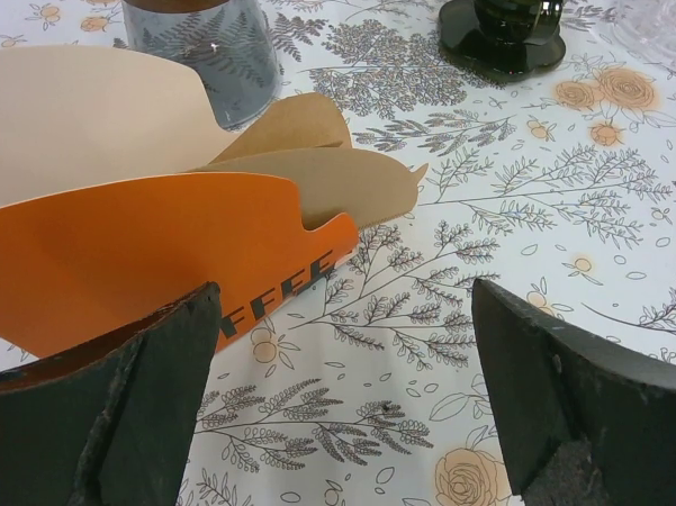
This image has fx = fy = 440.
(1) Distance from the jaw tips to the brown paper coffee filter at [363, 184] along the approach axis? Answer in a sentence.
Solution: The forward offset of the brown paper coffee filter at [363, 184] from the gripper's fingertips along the approach axis is 5.3 centimeters.
